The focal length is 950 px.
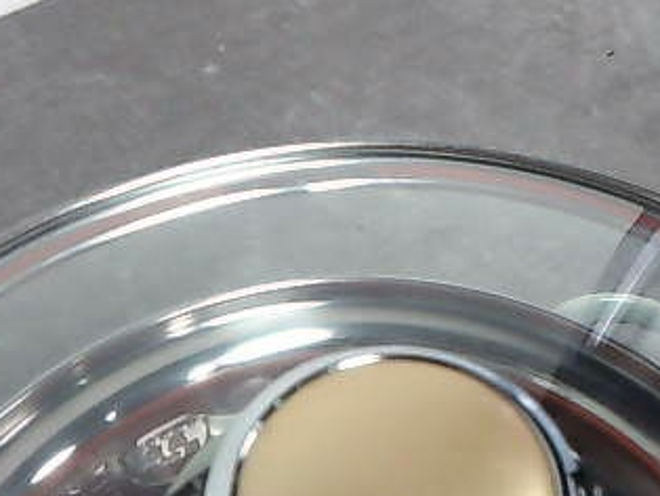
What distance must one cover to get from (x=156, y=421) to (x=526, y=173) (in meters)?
0.095

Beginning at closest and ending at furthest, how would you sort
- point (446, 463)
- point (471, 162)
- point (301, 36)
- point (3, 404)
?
point (446, 463)
point (3, 404)
point (471, 162)
point (301, 36)

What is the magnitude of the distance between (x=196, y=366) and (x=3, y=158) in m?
0.408

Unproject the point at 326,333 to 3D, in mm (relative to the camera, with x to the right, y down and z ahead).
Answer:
(-1, 17, 193)

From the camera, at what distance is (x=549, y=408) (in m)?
0.182

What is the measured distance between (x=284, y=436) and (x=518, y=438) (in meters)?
0.026

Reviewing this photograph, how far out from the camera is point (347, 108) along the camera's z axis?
59.2cm

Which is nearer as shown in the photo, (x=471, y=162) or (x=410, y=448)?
(x=410, y=448)

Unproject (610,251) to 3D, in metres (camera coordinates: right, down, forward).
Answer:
(0.058, 0.001, 0.195)

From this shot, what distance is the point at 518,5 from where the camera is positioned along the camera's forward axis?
2.205 ft

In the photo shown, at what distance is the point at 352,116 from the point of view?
0.585 metres

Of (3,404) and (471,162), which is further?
(471,162)

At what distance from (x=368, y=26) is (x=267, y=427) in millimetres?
574

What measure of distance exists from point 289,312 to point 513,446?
98 millimetres

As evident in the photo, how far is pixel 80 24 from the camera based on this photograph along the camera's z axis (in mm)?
655

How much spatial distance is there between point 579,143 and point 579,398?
1.332 feet

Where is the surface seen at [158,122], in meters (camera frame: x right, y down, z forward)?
(-0.101, -0.074, 0.581)

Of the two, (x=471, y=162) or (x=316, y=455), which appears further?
(x=471, y=162)

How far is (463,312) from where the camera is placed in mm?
194

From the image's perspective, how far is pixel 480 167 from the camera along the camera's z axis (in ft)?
0.693

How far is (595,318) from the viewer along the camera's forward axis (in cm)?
18.8

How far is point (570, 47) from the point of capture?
63.4cm

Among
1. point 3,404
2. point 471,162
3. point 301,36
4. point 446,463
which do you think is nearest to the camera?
point 446,463
